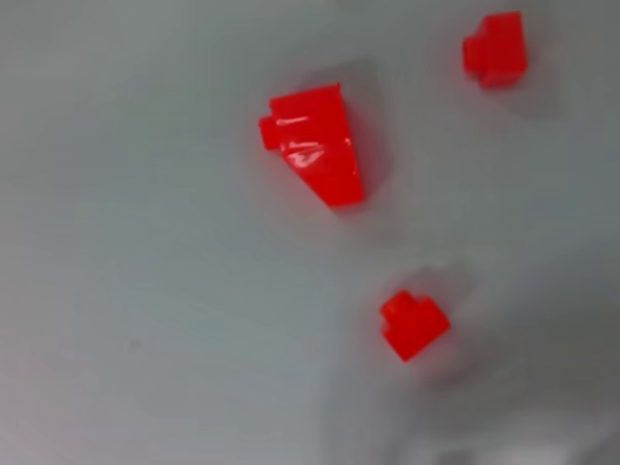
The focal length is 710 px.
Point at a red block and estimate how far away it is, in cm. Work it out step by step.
Position in the image: (305, 127)
Opposite edges: (296, 92), (320, 198)
Size in pixels = √((320 − 296)² + (198 − 92)²) = 109 px
True size ≈ 2.8 cm
Depth = focal length × true size ÷ size in pixels = 710 × 2.8 ÷ 109 = 18.2 cm
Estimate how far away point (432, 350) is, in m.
0.192
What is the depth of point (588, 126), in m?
0.195
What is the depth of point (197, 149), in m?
0.200
